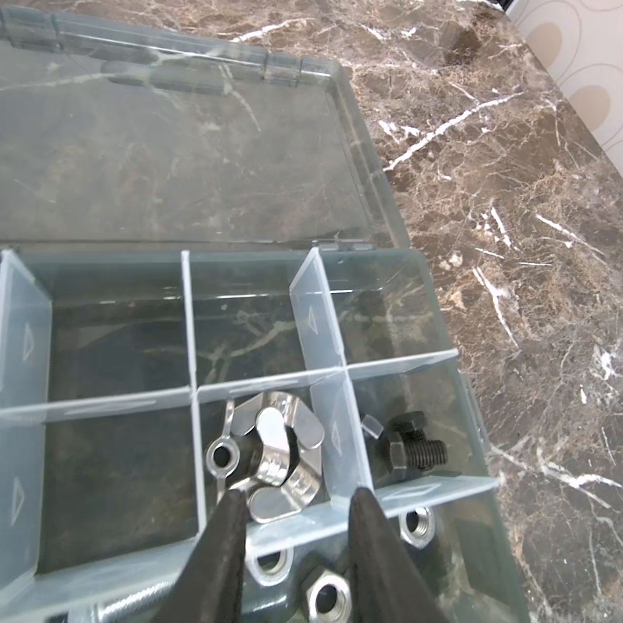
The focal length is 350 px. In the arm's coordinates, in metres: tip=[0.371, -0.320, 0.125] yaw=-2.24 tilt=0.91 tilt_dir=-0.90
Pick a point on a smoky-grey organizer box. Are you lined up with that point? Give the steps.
Smoky-grey organizer box: at (469, 410)
Spot straight below the gripper: (237, 492)
Offset right in the picture ≈ 0.122 m
Offset up in the picture ≈ 0.039 m
Picture right, in the arm's axes = (cos(yaw), sin(yaw)) = (cos(-2.24), sin(-2.24)) = (-0.620, -0.784)
Picture up, in the arm's axes = (-sin(yaw), cos(yaw)) = (0.784, -0.620)
Move = offset right × picture right + offset up × picture up = 0.122 × (-0.620, -0.784) + 0.039 × (0.784, -0.620) = (-0.045, -0.120) m
Target = tip + move = (0.371, -0.320) + (-0.045, -0.120) = (0.326, -0.440) m
Distance to move = √((-0.045)² + (-0.120)²) = 0.128 m
Lined up (within 0.02 m)? 0.128 ≥ 0.02, so no
